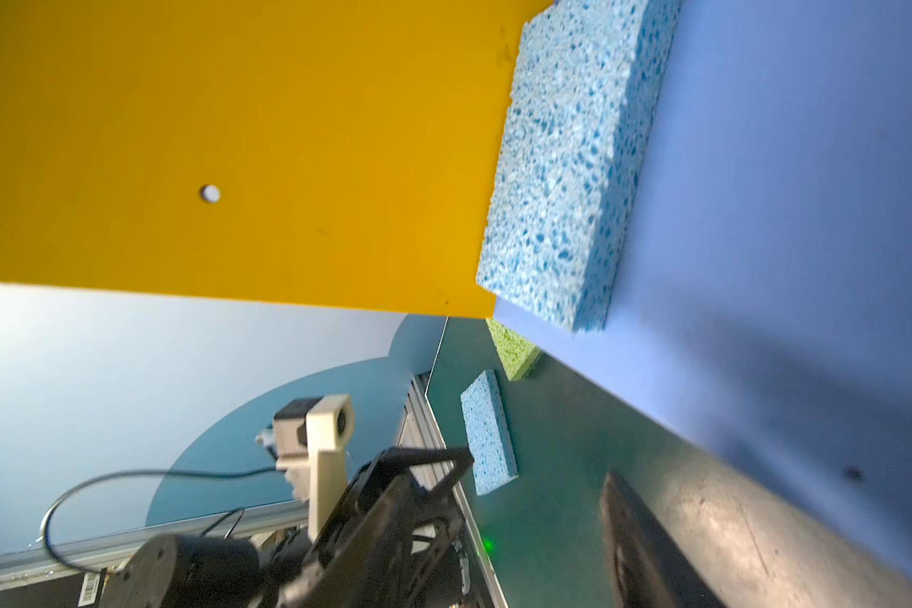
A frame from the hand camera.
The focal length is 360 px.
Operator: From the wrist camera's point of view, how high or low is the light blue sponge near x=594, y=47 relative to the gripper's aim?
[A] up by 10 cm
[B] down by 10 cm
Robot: A
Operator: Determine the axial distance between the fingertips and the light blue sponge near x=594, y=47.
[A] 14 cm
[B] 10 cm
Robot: B
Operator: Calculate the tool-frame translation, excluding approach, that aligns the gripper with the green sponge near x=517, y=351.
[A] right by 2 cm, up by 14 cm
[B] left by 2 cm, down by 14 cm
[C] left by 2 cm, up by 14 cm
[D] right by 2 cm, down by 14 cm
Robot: D
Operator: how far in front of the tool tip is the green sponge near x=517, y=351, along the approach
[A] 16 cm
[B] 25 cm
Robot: B
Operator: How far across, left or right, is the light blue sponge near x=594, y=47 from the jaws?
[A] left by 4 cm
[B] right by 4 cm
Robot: B
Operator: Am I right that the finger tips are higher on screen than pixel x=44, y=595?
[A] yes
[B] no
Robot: A
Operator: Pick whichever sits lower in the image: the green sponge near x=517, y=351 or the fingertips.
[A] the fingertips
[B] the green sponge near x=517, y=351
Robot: A
